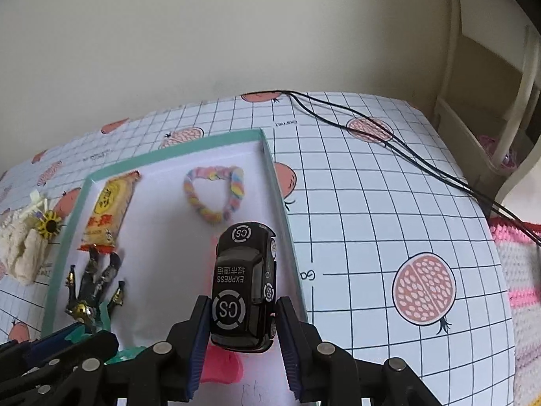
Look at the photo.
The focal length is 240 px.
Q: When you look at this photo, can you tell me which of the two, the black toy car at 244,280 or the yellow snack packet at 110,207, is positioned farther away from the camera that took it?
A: That would be the yellow snack packet.
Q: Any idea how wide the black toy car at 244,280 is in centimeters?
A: roughly 3.1 centimetres
